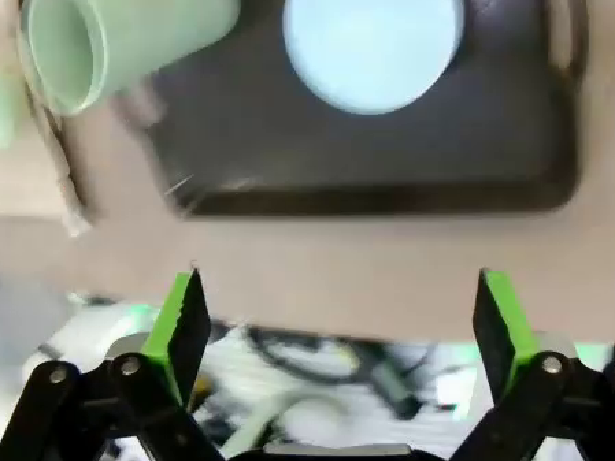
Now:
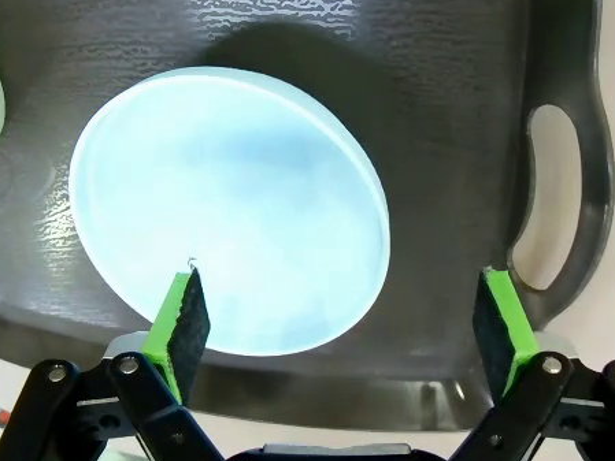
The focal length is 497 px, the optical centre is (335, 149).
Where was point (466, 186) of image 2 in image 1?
[508, 9]
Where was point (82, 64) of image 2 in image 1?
out of view
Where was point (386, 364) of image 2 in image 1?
[487, 163]
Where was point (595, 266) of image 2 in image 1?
[584, 30]
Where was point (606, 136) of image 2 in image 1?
out of view
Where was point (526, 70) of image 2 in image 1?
out of view
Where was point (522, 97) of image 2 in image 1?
out of view
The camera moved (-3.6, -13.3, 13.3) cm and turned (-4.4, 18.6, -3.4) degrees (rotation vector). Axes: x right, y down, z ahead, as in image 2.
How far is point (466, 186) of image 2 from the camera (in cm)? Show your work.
Match in image 1: (508, 9)
Lens distortion: too large to triangulate
Depth by eye ≈ 20.0 cm
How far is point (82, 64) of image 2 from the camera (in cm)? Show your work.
Match in image 1: out of view, so can't triangulate
Depth by eye ≈ 19.5 cm
